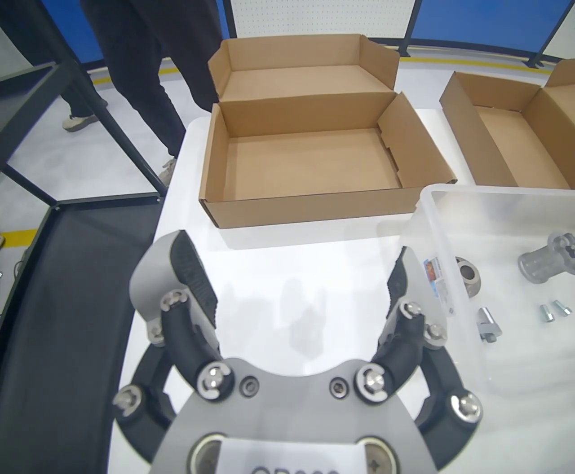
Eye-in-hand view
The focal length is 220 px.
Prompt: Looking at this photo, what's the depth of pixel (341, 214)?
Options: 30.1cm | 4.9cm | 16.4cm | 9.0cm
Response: 30.1cm

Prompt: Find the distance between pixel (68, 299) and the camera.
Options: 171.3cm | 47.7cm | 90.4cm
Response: 47.7cm

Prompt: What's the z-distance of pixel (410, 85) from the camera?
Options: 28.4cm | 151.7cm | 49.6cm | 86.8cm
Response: 151.7cm

